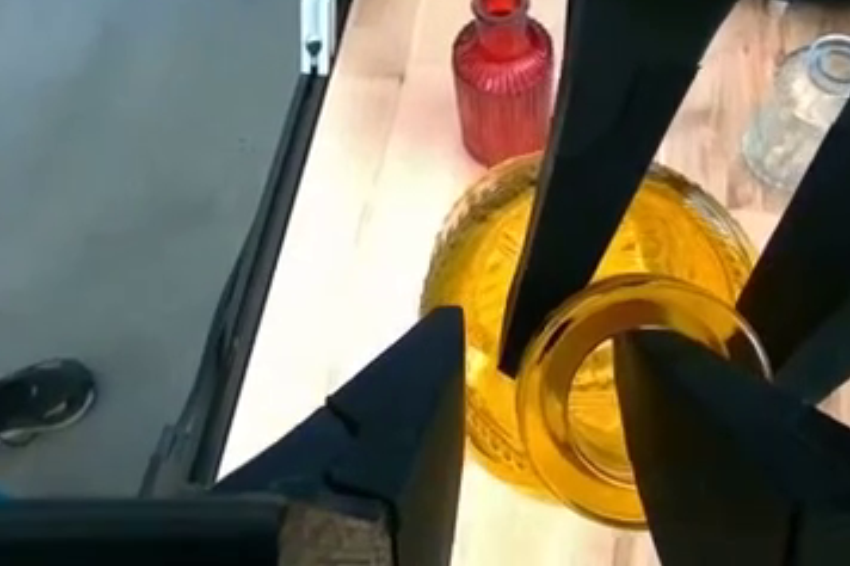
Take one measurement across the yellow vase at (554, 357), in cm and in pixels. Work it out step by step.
Physical span ≈ 5.7 cm
Edge pixels: (476, 453), (696, 186)
Span in pixels = sqrt((696 - 476)^2 + (453 - 186)^2) = 346 px
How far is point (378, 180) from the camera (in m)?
0.46
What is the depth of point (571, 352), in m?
0.11
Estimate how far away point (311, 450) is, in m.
0.07
